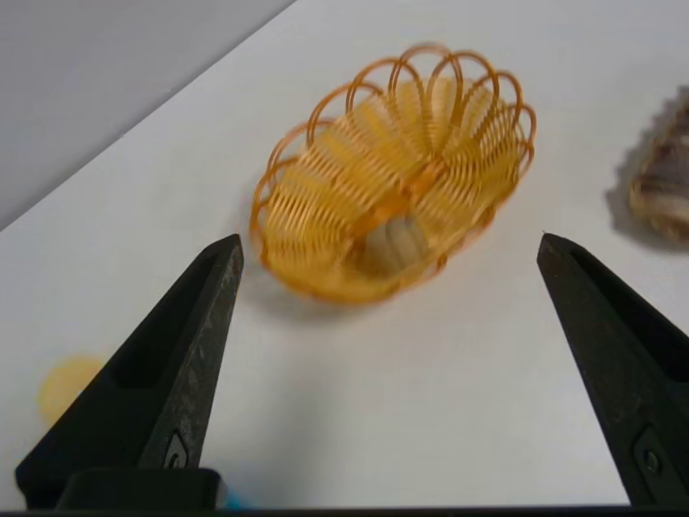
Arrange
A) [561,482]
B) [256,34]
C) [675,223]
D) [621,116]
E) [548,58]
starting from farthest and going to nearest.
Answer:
[256,34] → [548,58] → [621,116] → [675,223] → [561,482]

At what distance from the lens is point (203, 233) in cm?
31.3

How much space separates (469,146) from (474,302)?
9.6cm

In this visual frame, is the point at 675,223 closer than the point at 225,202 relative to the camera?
Yes

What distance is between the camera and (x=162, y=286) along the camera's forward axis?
0.30m

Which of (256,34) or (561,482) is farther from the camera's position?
(256,34)

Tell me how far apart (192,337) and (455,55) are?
0.26 meters

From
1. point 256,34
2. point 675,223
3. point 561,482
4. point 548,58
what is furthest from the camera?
point 256,34

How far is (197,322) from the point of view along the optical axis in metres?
0.09

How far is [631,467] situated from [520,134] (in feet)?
0.75

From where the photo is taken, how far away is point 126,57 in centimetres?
31.6

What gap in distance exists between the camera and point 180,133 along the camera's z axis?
1.144 feet

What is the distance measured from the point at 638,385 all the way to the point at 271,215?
20.1 centimetres

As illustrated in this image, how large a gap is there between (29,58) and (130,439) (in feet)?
0.96

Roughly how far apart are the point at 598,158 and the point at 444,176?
0.11 metres

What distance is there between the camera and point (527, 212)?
29.7cm

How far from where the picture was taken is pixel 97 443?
67 millimetres

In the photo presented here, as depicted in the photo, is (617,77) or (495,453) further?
(617,77)

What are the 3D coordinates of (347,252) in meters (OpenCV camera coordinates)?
(0.002, -0.003, 0.264)

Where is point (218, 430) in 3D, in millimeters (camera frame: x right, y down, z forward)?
(-71, 97, 261)

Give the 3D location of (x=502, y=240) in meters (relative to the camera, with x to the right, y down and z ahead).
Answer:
(0.100, -0.011, 0.291)

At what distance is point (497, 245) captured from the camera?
0.29m

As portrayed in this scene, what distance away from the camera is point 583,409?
0.25m
